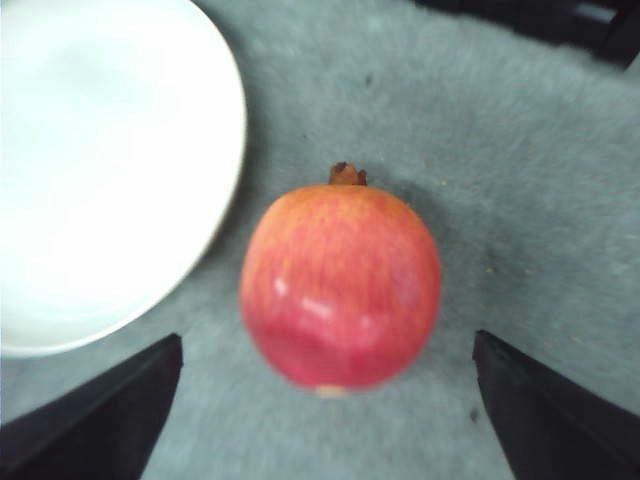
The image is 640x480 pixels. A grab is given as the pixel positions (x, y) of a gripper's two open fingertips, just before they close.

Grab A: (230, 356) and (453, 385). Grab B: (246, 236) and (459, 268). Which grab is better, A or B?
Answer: B

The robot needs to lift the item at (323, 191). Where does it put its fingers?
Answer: [[282, 392], [398, 186]]

